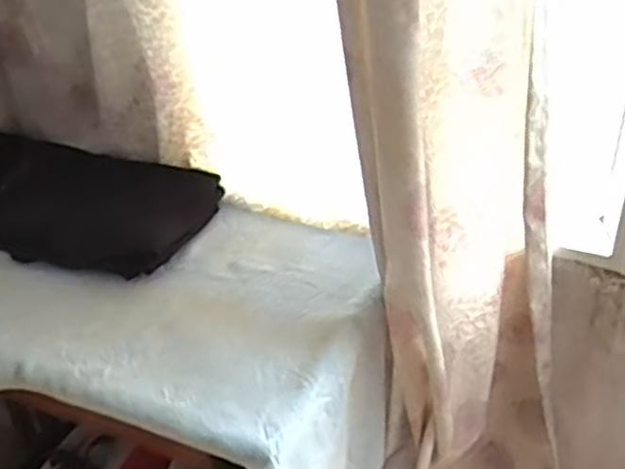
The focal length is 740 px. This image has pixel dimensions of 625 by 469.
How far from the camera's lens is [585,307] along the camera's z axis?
1032 mm

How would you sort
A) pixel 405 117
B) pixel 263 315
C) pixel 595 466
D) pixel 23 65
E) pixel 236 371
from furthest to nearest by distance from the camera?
pixel 23 65, pixel 595 466, pixel 263 315, pixel 236 371, pixel 405 117

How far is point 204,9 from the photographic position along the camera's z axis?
41.69 inches

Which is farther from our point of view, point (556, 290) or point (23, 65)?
point (23, 65)

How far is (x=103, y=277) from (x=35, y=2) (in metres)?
0.441

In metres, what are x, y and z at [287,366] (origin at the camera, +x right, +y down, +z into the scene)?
(-0.030, 0.159, 0.894)

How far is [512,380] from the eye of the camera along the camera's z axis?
116.5 cm

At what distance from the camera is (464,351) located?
1.039 m

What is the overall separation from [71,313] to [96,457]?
1.418ft

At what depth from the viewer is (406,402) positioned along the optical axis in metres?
1.072

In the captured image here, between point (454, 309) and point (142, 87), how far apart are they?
59.7 centimetres

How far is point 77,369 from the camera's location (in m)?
0.917

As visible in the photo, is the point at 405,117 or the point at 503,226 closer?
the point at 405,117

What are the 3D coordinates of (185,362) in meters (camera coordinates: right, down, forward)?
(-0.154, 0.157, 0.915)

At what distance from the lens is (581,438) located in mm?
1130

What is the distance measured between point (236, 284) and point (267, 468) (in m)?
0.328

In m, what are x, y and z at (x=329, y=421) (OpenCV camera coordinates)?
(0.021, 0.225, 0.881)

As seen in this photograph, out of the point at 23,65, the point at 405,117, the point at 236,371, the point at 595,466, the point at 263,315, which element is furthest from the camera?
the point at 23,65

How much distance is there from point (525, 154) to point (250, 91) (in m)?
0.426

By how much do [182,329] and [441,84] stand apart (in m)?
0.448

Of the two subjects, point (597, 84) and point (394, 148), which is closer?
point (394, 148)

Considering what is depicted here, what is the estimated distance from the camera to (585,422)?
3.671 feet

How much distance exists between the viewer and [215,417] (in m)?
0.836
